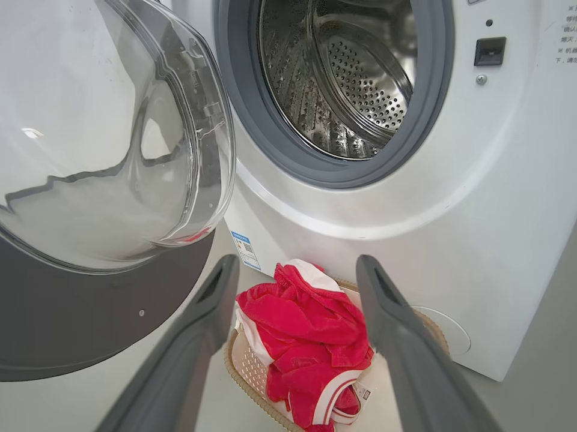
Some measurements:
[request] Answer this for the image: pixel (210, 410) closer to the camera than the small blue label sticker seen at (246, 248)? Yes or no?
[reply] yes
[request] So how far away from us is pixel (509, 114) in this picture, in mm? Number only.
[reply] 254
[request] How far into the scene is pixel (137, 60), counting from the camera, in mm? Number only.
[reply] 252
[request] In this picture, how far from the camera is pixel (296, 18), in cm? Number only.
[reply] 60.8
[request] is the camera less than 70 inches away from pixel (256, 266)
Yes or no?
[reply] yes
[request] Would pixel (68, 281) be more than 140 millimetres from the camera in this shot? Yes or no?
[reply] yes
